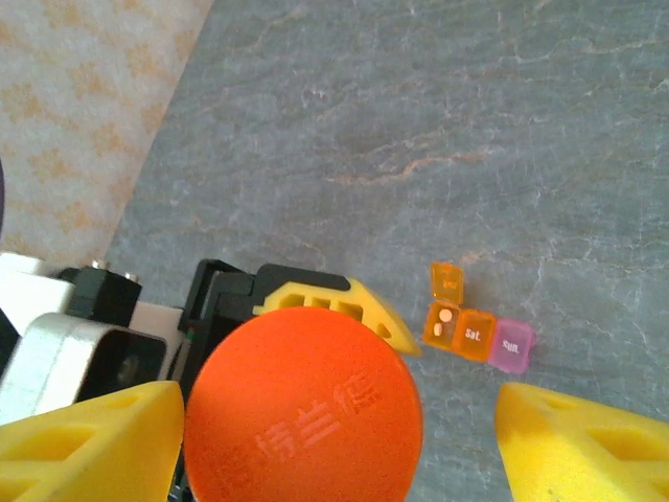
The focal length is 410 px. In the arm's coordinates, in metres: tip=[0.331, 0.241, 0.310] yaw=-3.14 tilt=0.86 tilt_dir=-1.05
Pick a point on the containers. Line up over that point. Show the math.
Containers: pixel (480, 333)
Spot straight below the gripper: (340, 401)
Error right in the picture: about -0.022 m, ignoring height (the point only appears right of the landing spot because of the viewpoint)
Error up in the picture: about 0.028 m
Picture right, in the arm's axes = (cos(yaw), sin(yaw)) = (cos(-3.14), sin(-3.14)) = (-1.000, -0.002)
Picture up, in the arm's axes = (-sin(yaw), cos(yaw)) = (0.002, -1.000)
Move = error right * picture right + error up * picture up = -0.022 * (-1.000, -0.002) + 0.028 * (0.002, -1.000) = (0.022, -0.028) m
New position = tip + move = (0.331, 0.241) + (0.022, -0.028) = (0.353, 0.213) m
Length of the move = sqrt(0.022^2 + (-0.028)^2) = 0.036 m
Lined up before moving (within 0.02 m)? 0.036 >= 0.02, so no
